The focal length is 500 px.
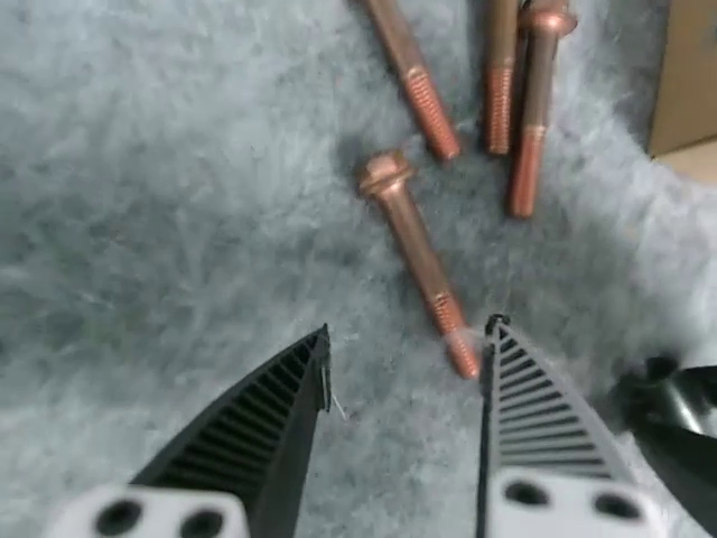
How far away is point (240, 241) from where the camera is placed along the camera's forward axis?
5.76 inches

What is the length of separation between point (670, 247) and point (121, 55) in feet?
0.649

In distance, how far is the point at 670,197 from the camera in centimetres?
19.5

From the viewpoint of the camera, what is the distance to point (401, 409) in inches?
6.17

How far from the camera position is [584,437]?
0.088 m

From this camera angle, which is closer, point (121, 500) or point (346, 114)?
point (121, 500)

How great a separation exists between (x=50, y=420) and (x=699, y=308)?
0.719 ft

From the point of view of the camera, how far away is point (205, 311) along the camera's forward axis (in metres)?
0.142

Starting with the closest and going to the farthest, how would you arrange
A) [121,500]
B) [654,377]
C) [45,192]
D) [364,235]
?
[121,500] → [45,192] → [364,235] → [654,377]

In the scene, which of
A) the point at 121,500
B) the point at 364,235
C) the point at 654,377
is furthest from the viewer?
the point at 654,377

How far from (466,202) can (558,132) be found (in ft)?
0.153

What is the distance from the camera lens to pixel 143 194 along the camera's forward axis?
14.0cm

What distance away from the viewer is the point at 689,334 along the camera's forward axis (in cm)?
19.1

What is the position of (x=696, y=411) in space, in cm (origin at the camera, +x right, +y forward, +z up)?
(11.0, 16.4, -4.6)

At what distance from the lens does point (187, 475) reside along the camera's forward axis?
82 mm

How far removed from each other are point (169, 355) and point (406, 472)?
0.258ft

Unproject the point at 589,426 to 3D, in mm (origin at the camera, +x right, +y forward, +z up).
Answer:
(41, 91, -28)

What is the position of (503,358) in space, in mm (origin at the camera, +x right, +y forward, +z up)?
(33, 115, -20)

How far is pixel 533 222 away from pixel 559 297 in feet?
0.091

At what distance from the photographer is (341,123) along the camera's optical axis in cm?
15.9

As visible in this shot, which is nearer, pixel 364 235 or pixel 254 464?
pixel 254 464

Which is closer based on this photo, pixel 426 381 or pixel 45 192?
pixel 45 192

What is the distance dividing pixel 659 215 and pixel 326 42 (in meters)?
0.138
